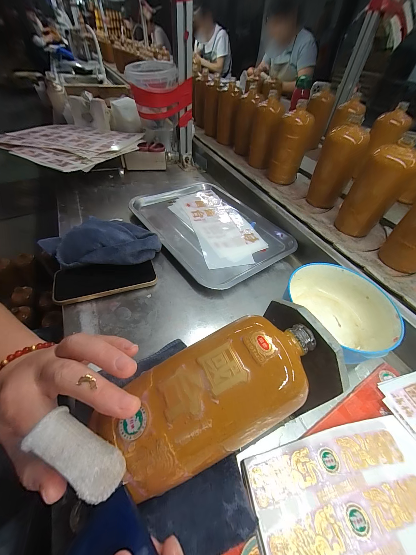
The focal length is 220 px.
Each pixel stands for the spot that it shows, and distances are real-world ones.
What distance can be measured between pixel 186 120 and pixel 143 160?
19.1 centimetres

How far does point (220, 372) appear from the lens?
0.502ft

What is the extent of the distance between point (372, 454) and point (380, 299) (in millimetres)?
213

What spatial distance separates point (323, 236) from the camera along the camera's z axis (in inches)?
18.67

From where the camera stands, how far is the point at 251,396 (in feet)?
0.48

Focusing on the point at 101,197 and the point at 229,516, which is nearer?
the point at 229,516

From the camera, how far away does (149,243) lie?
38.1cm

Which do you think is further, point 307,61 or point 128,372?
point 307,61

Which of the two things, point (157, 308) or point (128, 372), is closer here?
point (128, 372)

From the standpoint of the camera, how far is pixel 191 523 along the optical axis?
0.566 ft

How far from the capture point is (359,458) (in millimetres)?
234

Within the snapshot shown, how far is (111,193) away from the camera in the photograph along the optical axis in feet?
1.93

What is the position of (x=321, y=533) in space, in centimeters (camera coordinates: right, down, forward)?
(10.2, 23.0, 19.5)

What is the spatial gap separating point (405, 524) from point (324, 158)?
2.005 ft

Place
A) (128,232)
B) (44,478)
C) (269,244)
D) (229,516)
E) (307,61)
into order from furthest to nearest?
1. (307,61)
2. (269,244)
3. (128,232)
4. (229,516)
5. (44,478)

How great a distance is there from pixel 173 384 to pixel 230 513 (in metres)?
0.13

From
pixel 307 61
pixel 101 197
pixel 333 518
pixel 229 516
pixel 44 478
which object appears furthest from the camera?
pixel 307 61

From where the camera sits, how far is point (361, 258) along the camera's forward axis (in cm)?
43.8

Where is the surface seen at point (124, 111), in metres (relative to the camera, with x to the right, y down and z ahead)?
(-0.265, -0.523, 0.685)

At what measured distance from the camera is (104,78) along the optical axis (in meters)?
1.61

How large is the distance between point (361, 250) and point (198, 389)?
476 millimetres

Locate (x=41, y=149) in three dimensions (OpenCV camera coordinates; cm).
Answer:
(-43.3, -33.3, 56.5)

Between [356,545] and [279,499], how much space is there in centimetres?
6.9
